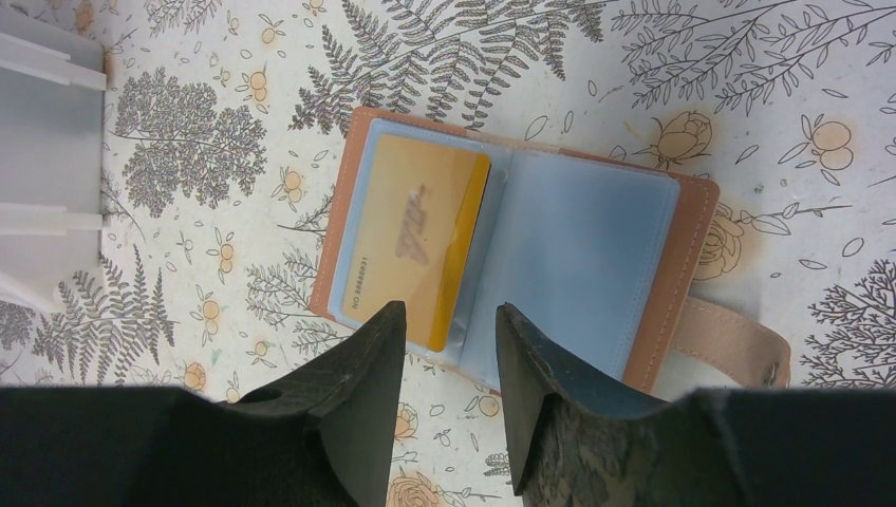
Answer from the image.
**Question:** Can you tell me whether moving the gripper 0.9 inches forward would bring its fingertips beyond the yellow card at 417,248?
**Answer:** No

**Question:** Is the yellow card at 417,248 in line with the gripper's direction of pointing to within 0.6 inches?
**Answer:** No

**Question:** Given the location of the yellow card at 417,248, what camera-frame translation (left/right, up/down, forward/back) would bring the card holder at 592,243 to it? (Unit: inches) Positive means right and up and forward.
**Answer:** -2.6, -0.1, 1.2

